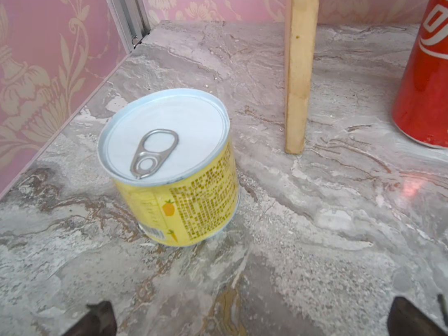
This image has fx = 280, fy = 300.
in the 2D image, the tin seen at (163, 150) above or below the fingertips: Above
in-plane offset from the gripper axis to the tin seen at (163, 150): Left: 4.9 cm, up: 2.1 cm
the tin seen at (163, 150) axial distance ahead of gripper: 7.4 cm
